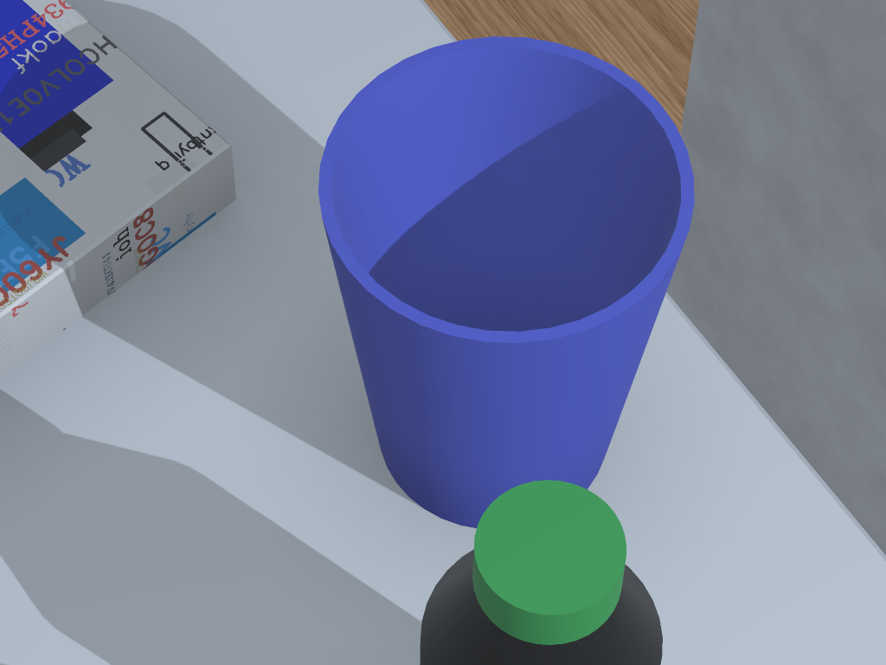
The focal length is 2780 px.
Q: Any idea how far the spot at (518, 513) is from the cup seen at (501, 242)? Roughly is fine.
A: 0.16 meters
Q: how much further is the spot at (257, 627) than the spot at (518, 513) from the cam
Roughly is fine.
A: 0.13 meters
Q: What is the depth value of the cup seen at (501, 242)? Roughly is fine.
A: 0.70 meters
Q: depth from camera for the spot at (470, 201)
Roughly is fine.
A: 0.69 meters
